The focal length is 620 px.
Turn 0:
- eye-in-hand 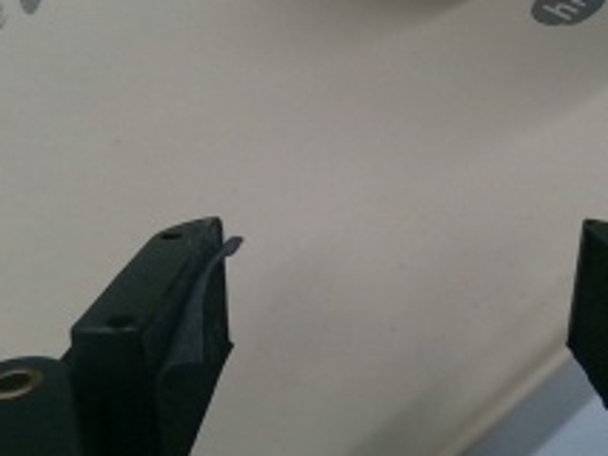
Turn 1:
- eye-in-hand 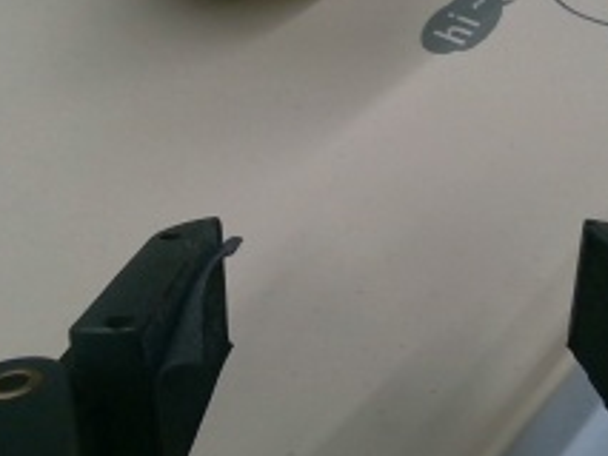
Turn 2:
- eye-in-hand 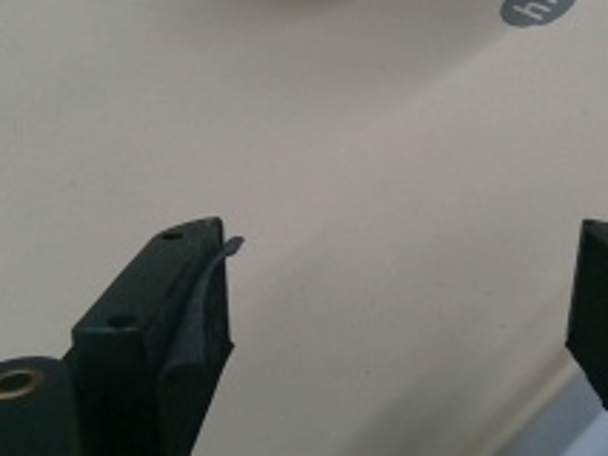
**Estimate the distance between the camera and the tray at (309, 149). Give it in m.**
0.217 m

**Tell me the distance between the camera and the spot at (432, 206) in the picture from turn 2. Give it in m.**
0.197 m

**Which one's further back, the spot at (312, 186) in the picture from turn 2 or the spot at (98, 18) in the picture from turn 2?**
The spot at (98, 18) in the picture from turn 2

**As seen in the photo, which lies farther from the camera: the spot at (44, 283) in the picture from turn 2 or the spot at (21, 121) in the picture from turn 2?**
The spot at (21, 121) in the picture from turn 2

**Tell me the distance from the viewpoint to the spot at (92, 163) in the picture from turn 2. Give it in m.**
0.231 m

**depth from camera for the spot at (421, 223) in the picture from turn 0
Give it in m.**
0.183 m

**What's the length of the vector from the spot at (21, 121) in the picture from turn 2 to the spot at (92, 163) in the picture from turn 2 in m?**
0.042 m

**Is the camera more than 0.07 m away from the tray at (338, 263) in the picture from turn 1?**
Yes

